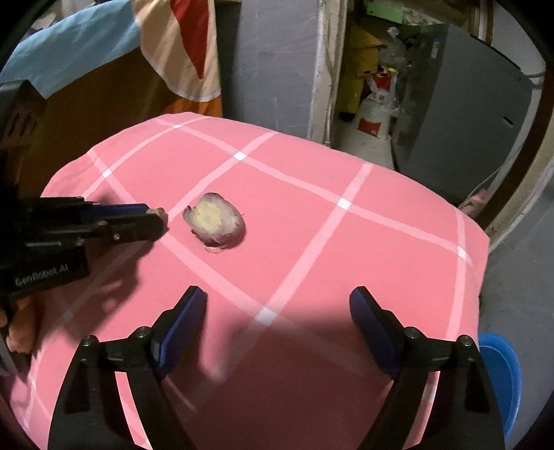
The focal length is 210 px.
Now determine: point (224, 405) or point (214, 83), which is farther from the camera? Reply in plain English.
For point (224, 405) versus point (214, 83), the deeper object is point (214, 83).

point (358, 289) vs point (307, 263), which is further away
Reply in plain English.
Measured from the camera, the farther of point (358, 289) and point (307, 263) is point (307, 263).

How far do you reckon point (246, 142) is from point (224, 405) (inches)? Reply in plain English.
The distance separating point (246, 142) and point (224, 405) is roughly 9 inches.

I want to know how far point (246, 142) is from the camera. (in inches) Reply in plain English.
Point (246, 142) sits 8 inches from the camera.

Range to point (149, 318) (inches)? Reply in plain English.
The depth of point (149, 318) is 4 inches.

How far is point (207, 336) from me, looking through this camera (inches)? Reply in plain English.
In camera coordinates, point (207, 336) has a depth of 4 inches.

